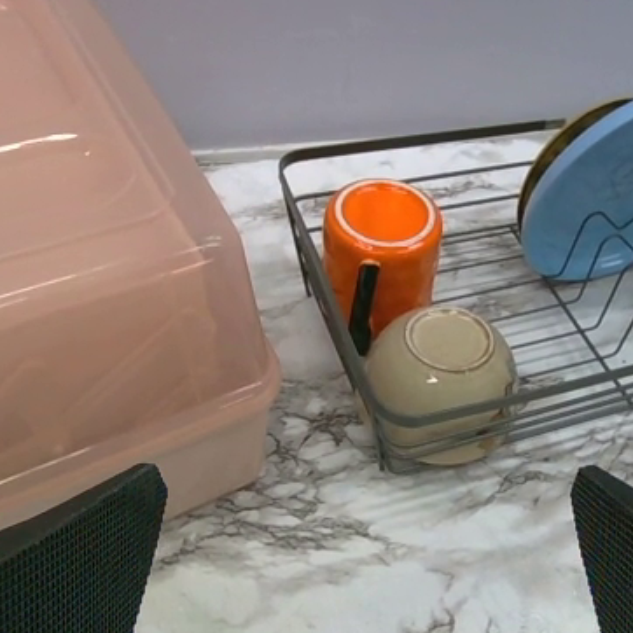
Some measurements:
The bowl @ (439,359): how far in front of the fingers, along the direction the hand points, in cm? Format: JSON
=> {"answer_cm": 21.0}
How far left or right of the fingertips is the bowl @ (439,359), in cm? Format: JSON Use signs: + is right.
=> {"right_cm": 3.4}
